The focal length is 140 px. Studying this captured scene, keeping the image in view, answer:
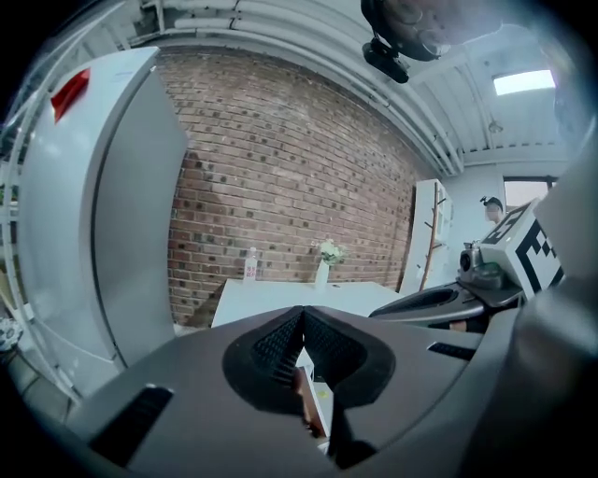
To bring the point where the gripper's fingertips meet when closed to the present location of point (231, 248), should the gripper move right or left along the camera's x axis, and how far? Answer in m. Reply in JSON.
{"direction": "left", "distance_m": 0.399}

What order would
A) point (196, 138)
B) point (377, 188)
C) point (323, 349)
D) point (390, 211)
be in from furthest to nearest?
point (390, 211) > point (377, 188) > point (196, 138) > point (323, 349)

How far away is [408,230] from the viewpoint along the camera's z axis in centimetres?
141.0

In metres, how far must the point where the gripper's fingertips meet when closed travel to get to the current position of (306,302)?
0.646

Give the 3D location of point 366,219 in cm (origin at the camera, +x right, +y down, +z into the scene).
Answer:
(56.4, -15.2, 112.0)

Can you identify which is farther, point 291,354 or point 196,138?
point 196,138

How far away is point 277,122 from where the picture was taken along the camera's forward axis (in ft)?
2.501

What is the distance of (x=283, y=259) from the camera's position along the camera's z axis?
88.6cm

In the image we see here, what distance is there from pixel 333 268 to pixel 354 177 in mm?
732

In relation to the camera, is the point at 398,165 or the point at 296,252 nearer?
the point at 296,252

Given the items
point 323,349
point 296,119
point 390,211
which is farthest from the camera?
point 390,211

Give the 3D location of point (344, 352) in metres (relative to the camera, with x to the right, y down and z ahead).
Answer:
(0.024, 0.063, 0.063)

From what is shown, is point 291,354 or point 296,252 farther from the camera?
point 296,252

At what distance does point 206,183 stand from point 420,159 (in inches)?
98.28

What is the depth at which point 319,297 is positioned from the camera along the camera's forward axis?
76.2 centimetres

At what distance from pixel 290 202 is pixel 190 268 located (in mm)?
714

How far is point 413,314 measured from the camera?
0.087 metres

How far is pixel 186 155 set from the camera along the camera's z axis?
23.56 inches

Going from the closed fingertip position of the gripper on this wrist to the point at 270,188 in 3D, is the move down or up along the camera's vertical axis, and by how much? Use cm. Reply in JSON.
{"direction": "up", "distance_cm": 35.0}

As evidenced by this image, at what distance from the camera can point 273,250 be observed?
0.855m

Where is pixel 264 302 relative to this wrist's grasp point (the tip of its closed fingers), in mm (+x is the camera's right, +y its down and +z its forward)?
(-169, 247, 497)

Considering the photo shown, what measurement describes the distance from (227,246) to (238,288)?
0.244 meters

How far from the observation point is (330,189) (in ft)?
3.136

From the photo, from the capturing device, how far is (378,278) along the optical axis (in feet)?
4.192

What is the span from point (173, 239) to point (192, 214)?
0.590 ft

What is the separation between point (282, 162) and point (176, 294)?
40.89 inches

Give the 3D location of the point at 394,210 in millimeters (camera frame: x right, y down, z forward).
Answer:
(963, -278, 1264)
